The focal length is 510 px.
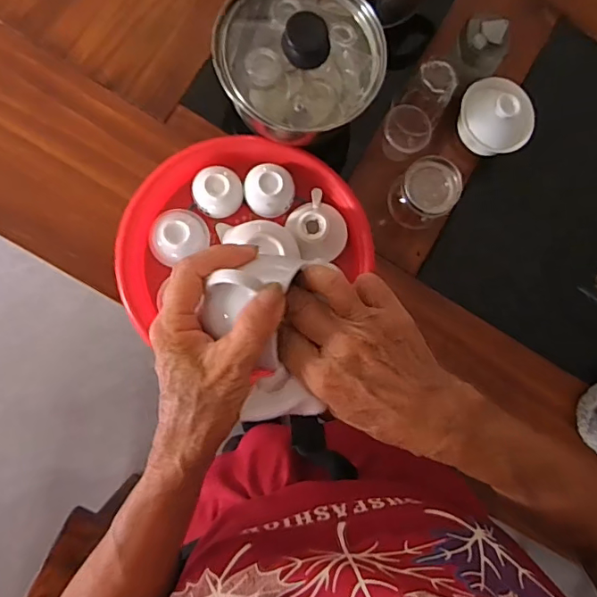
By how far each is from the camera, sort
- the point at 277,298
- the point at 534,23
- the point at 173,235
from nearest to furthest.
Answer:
the point at 277,298 < the point at 173,235 < the point at 534,23

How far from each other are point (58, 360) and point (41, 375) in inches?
1.85

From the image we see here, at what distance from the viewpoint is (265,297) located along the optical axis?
0.287 metres

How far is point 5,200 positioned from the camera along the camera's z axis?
0.547 metres

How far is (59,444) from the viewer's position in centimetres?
120.1

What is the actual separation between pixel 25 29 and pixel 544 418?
70.6 centimetres

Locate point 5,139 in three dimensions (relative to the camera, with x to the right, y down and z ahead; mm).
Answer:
(-299, -163, 550)

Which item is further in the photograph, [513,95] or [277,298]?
[513,95]

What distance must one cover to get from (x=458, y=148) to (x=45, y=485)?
1140 millimetres

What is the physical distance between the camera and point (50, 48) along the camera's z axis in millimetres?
568

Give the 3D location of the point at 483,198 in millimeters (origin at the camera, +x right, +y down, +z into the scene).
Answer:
(225, -121, 603)

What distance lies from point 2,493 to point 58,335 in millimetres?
372

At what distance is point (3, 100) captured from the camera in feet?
1.817

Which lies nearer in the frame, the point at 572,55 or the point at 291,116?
the point at 291,116

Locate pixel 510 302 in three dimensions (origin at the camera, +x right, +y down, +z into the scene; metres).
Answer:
(0.257, 0.005, 0.594)

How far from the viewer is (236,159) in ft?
1.769

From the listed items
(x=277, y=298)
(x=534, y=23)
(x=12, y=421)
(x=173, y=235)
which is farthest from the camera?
(x=12, y=421)

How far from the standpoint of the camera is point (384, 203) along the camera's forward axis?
59.7 centimetres

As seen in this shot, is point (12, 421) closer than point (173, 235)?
No

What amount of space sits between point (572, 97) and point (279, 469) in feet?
1.958

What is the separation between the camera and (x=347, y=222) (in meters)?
0.551

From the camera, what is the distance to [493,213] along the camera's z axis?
1.975 ft

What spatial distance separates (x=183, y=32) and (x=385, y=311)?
0.439 meters
